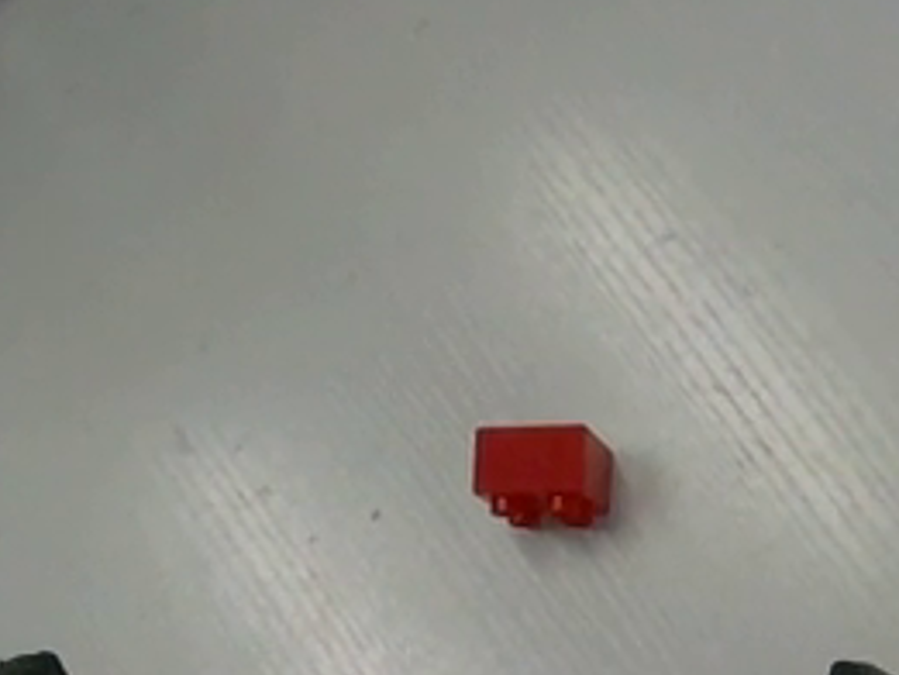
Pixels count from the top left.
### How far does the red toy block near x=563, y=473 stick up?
1.2 inches

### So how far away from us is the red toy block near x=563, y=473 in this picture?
14.4 inches

